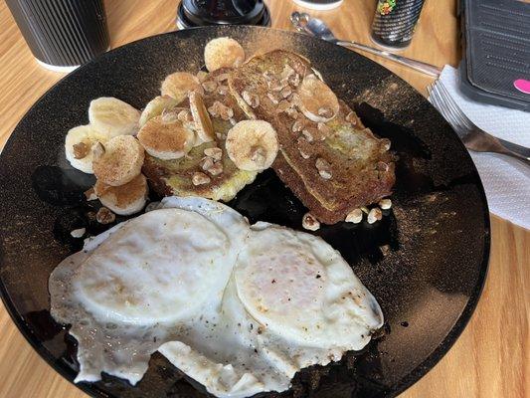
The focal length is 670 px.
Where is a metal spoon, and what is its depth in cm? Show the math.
Position in the image: (328, 36)
Endpoints: (290, 18), (438, 74)
Apparent span = sqrt((438 - 290)^2 + (74 - 18)^2) = 158 px
Actual span: about 11.8 cm
Distance from the camera = focal length * actual span / apparent span = 670 * 11.8 / 158 = 50.0 cm
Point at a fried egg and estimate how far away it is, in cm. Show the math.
Position in the image: (211, 298)
Endpoints: (50, 290), (381, 313)
Apparent span = sqrt((381 - 50)^2 + (313 - 290)^2) = 332 px
Actual span: about 16.7 cm
Distance from the camera = focal length * actual span / apparent span = 670 * 16.7 / 332 = 33.7 cm
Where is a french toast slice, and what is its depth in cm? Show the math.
Position in the image: (312, 145)
Endpoints: (247, 62), (370, 203)
Apparent span = sqrt((370 - 247)^2 + (203 - 62)^2) = 187 px
Actual span: about 11.2 cm
Distance from the camera = focal length * actual span / apparent span = 670 * 11.2 / 187 = 40.1 cm
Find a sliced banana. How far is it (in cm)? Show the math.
Position in the image: (166, 137)
Endpoints: (138, 132), (194, 142)
Apparent span = sqrt((194 - 138)^2 + (142 - 132)^2) = 57 px
Actual span: about 3.2 cm
Distance from the camera = focal length * actual span / apparent span = 670 * 3.2 / 57 = 37.6 cm
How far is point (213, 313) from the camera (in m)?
0.337
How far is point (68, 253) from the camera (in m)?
0.356
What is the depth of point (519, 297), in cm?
38.1
